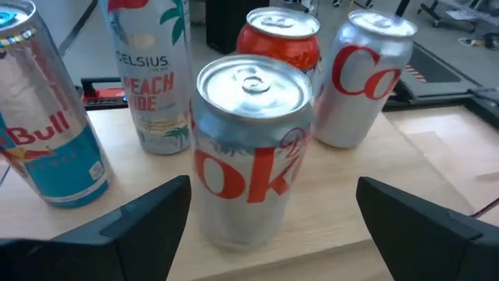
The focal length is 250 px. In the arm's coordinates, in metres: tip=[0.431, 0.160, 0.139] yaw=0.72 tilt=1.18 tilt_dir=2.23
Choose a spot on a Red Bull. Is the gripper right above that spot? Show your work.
Red Bull: at (47, 133)
Going straight down, the gripper lands at: (243, 276)
Error right in the image ≈ -0.128 m
Error up in the image ≈ 0.043 m
Image right, in the arm's axes = (cos(yaw), sin(yaw)) = (cos(0.72), sin(0.72)) = (0.752, 0.659)
Image up, in the arm's axes = (-sin(yaw), cos(yaw)) = (-0.659, 0.752)
Move = error right · image right + error up · image up = -0.128 · (0.752, 0.659) + 0.043 · (-0.659, 0.752) = (-0.125, -0.052) m
New position = tip + move = (0.431, 0.160) + (-0.125, -0.052) = (0.306, 0.108) m
Length of the move = √((-0.125)² + (-0.052)²) = 0.135 m
Lined up (within 0.02 m)? 0.135 ≥ 0.02, so no
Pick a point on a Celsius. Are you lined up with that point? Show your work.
Celsius: at (156, 78)
Going straight down, the gripper lands at: (243, 276)
Error right in the image ≈ -0.079 m
Error up in the image ≈ 0.098 m
Image right, in the arm's axes = (cos(yaw), sin(yaw)) = (cos(0.72), sin(0.72)) = (0.752, 0.659)
Image up, in the arm's axes = (-sin(yaw), cos(yaw)) = (-0.659, 0.752)
Move = error right · image right + error up · image up = -0.079 · (0.752, 0.659) + 0.098 · (-0.659, 0.752) = (-0.124, 0.022) m
New position = tip + move = (0.431, 0.160) + (-0.124, 0.022) = (0.307, 0.182) m
Length of the move = √((-0.124)² + 0.022²) = 0.126 m
Lined up (within 0.02 m)? 0.126 ≥ 0.02, so no
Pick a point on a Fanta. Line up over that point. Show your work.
Fanta: at (277, 39)
Going straight down, the gripper lands at: (243, 276)
Error right in the image ≈ 0.004 m
Error up in the image ≈ 0.109 m
Image right, in the arm's axes = (cos(yaw), sin(yaw)) = (cos(0.72), sin(0.72)) = (0.752, 0.659)
Image up, in the arm's axes = (-sin(yaw), cos(yaw)) = (-0.659, 0.752)
Move = error right · image right + error up · image up = 0.004 · (0.752, 0.659) + 0.109 · (-0.659, 0.752) = (-0.069, 0.085) m
New position = tip + move = (0.431, 0.160) + (-0.069, 0.085) = (0.362, 0.245) m
Length of the move = √((-0.069)² + 0.085²) = 0.109 m
Lined up already (within 0.02 m)? 0.109 ≥ 0.02, so no
